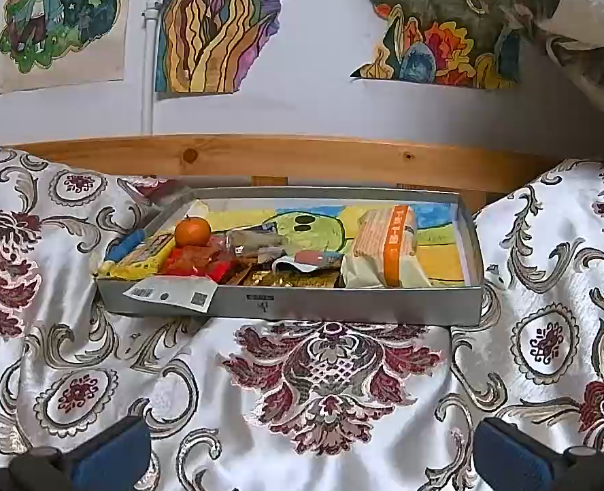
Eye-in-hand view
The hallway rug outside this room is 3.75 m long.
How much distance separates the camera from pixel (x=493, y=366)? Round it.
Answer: 35 centimetres.
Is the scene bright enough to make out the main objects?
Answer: Yes, it's well lit.
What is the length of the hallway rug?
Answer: 3.75 m
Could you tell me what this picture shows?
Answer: A shallow grey box holding an orange fruit and various colourful packets sits on a patterned, silvery-white fabric, with a wooden rail and colourful artwork on the wall behind it.
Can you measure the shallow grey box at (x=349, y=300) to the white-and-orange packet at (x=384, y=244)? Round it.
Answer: 6 centimetres.
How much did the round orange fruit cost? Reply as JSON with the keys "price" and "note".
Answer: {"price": null, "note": "The photo can't show what the fruit cost."}
